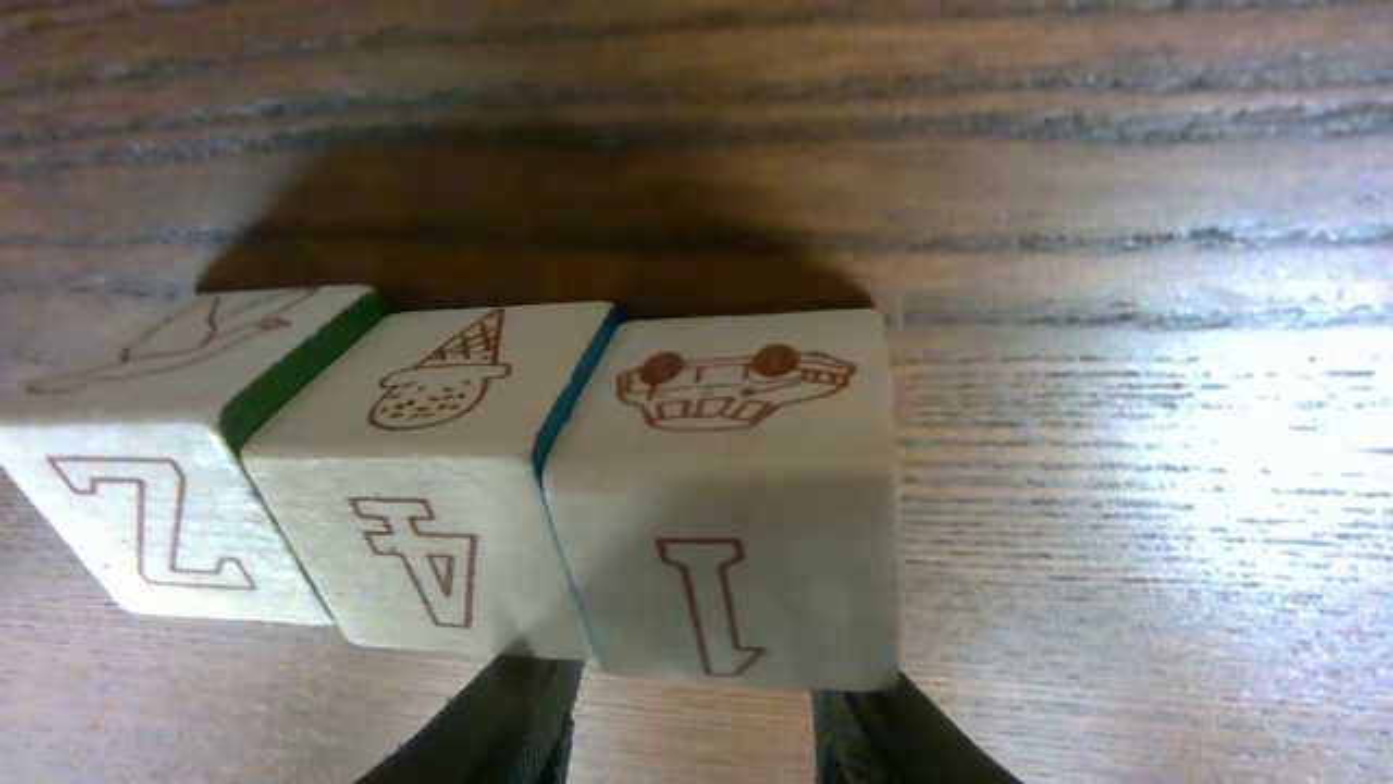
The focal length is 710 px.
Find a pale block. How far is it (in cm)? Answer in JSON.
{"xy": [723, 467], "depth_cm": 5.9}
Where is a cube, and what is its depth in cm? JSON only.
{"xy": [127, 427], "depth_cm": 6.8}
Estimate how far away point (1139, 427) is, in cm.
8.2
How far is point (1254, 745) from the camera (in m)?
0.108
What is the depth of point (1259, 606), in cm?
9.3
